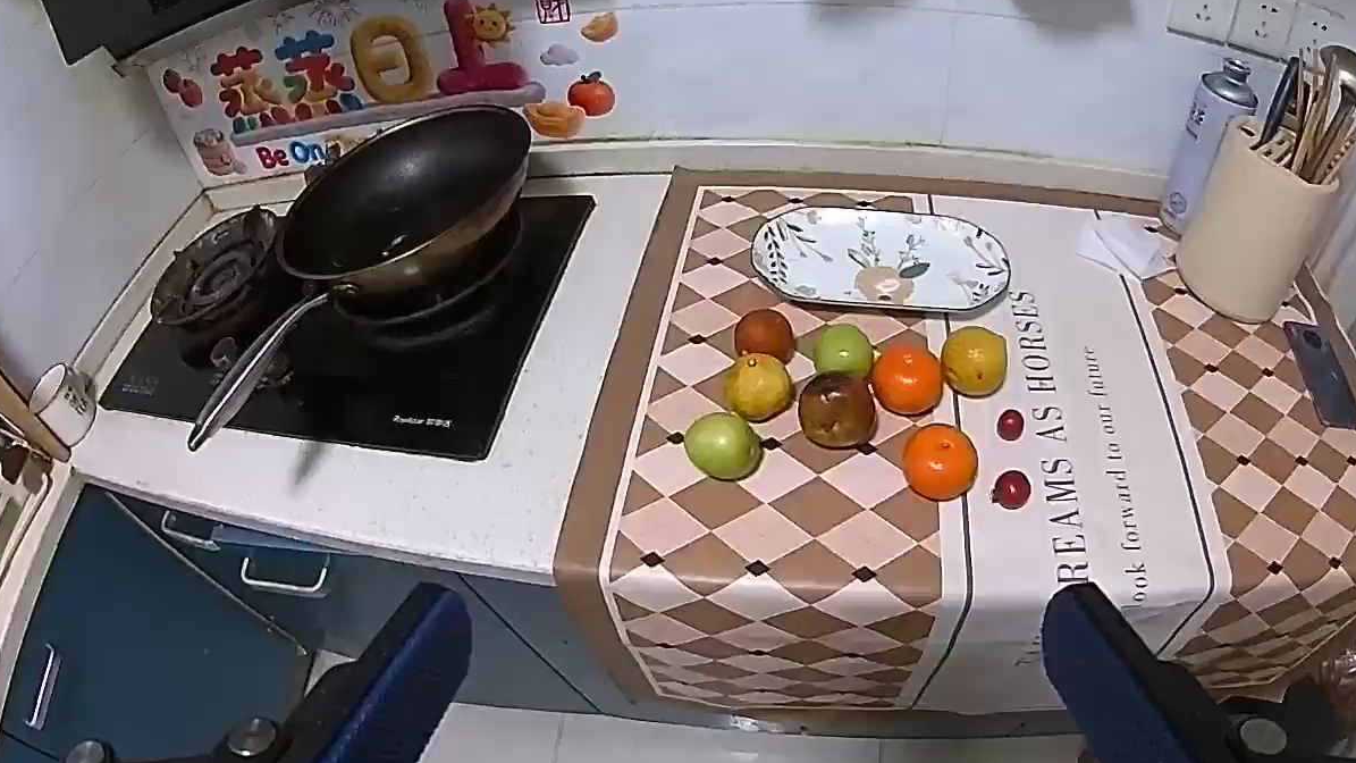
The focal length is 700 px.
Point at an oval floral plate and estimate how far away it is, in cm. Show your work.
Position in the image: (827, 256)
Opposite edges: (751, 250), (1009, 267)
Apparent size = √((1009 - 751)² + (267 - 250)²) = 259 px
Real size ≈ 28.5 cm
Depth = focal length × real size / apparent size = 700 × 28.5 / 259 = 77.0 cm
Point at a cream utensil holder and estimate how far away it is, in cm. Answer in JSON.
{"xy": [1249, 235], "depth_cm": 61.4}
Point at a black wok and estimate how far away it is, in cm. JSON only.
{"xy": [386, 225], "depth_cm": 75.6}
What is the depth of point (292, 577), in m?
0.64
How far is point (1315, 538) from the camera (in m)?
0.50
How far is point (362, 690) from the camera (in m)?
0.08
